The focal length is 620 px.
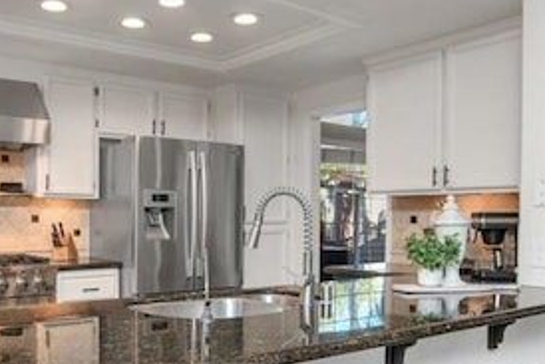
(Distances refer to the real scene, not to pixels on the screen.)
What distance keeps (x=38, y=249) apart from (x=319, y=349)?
11.7 ft

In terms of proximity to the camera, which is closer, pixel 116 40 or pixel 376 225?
pixel 116 40

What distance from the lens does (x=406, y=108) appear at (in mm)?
4224

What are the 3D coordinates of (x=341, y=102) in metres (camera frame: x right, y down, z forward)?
(0.55, -0.64, 5.15)

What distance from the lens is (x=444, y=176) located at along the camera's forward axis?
13.1ft

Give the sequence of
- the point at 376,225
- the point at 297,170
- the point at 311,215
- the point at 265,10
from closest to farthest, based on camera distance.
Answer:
1. the point at 311,215
2. the point at 265,10
3. the point at 297,170
4. the point at 376,225

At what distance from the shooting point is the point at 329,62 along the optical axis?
4524 millimetres

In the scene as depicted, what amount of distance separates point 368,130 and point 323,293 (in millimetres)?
2128

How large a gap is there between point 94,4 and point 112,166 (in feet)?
4.67

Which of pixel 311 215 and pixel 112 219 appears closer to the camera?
pixel 311 215

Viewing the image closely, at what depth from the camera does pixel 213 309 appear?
97.8 inches

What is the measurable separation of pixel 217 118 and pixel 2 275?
222cm

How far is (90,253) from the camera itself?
4.70 metres

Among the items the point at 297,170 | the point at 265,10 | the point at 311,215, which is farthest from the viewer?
the point at 297,170

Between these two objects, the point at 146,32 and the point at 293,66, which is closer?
the point at 146,32

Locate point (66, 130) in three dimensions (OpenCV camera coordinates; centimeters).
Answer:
(-148, -36, 438)

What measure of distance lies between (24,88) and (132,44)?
81 cm

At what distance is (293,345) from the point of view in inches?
59.1

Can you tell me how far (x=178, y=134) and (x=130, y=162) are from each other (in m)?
0.71

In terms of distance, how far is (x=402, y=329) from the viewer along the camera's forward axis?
1751mm

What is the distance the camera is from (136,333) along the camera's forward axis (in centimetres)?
163

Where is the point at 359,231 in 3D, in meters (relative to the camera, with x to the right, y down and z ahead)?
(1.30, 0.78, 9.53)

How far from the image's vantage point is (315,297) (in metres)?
2.39
